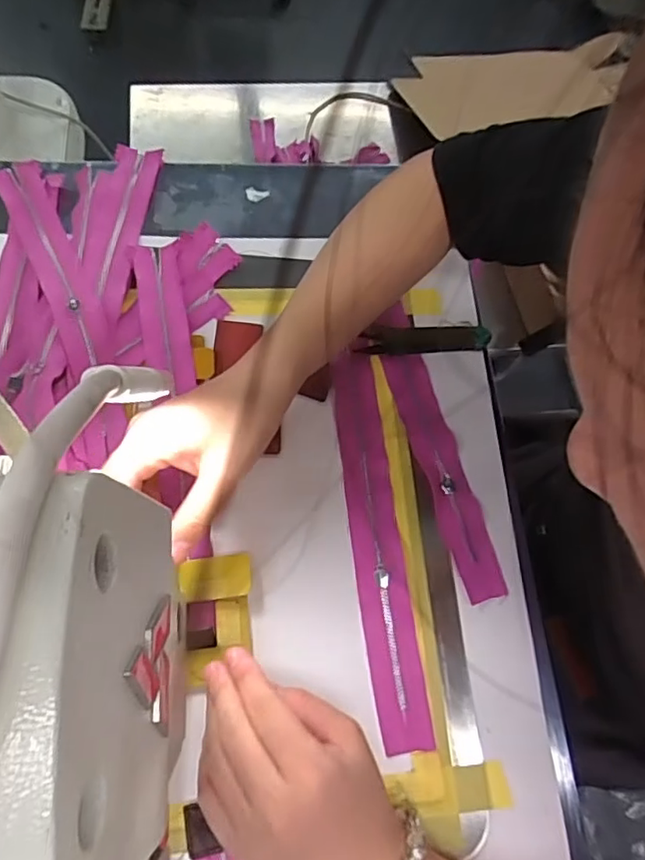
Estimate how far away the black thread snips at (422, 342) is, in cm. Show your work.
Edge pixels: (357, 340), (490, 339)
Real size ≈ 10.2 cm
Size in the image = √((490 − 357)² + (340 − 339)²) = 133 px
Focal length ≈ 580 px
Distance = focal length × real size / size in the image = 580 × 10.2 / 133 = 44.5 cm
